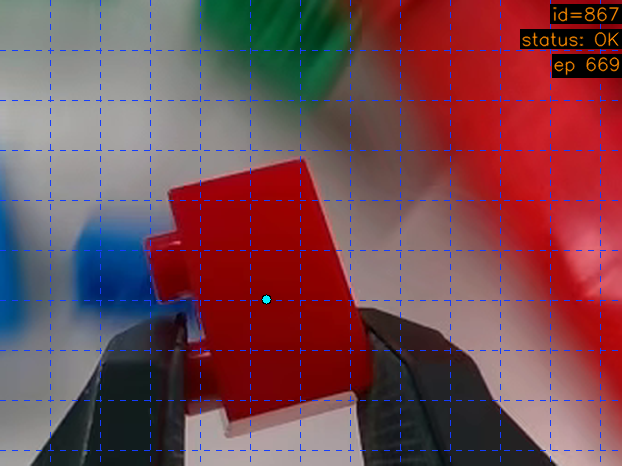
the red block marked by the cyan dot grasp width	20 millimetres
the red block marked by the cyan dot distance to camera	91 millimetres
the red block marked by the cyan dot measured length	32 millimetres
